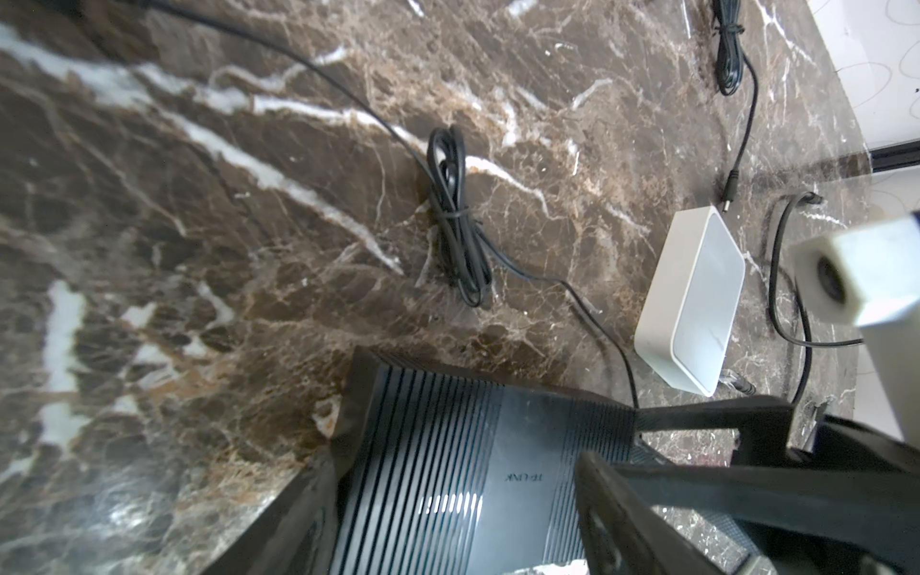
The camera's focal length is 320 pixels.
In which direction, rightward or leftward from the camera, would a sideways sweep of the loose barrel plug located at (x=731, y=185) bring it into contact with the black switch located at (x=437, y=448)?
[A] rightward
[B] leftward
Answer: B
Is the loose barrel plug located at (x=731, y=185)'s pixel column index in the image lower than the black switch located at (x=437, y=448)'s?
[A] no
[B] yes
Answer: A
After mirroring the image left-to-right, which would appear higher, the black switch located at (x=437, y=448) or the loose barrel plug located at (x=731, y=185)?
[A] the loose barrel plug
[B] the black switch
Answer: A
